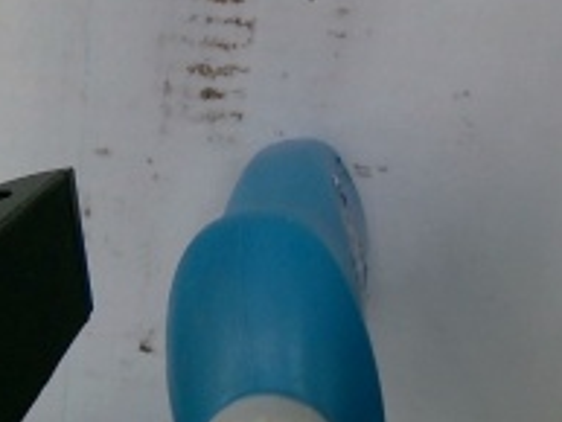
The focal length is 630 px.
Is the smudges at (214, 59) nearer to the point the photo was taken from than the spot at (225, 315)? (Y/N)
Answer:
N.
Is the spot at (301, 283) nearer to the point the photo was taken from than the spot at (548, 56)? (Y/N)
Answer:
Y.
Is the spot at (371, 304) nearer to the point the photo was taken from than the bottle at (281, 339)? (Y/N)
Answer:
N.
Is the spot at (519, 146) nearer to the point the photo was taken from than the spot at (181, 292)? (Y/N)
Answer:
N.
What's the depth to the spot at (516, 245)? In inches, please.
Answer:
12.0 in.
Tell me the distance between the bottle at (281, 339) and the smudges at (214, 59). In inches, please.
Answer:
7.3 in.
What's the 3D distance the spot at (225, 315) to the spot at (371, 304)? In inches, please.
Answer:
7.1 in.
What is the Euclidean distance between the spot at (516, 245) and the spot at (548, 56)? In inches, please.
Answer:
3.6 in.
